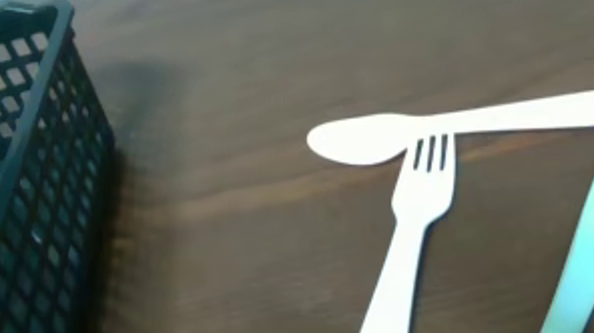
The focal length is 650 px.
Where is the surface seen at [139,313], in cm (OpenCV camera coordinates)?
(-7.1, 6.6, 28.9)

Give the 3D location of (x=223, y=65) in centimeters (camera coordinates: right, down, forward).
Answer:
(-4.7, -6.4, 41.8)

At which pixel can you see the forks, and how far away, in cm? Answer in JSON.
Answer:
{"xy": [394, 307], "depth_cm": 25.7}

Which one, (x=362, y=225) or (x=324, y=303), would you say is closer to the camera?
(x=324, y=303)

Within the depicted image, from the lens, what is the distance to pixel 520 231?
10.56 inches

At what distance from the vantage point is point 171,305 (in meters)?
0.288

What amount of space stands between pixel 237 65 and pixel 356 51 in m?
0.076

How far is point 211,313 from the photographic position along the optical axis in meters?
0.279

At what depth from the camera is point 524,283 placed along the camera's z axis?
0.823ft

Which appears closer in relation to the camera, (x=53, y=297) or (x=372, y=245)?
(x=53, y=297)

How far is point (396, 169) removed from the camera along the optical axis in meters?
0.313

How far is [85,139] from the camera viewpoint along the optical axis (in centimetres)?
32.8

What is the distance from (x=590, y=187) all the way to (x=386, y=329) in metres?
0.108

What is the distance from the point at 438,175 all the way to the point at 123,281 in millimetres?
156

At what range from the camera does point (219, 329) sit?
271 millimetres

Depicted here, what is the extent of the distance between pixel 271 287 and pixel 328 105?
4.79 inches

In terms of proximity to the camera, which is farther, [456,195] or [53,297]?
[456,195]

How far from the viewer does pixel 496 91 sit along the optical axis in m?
0.334
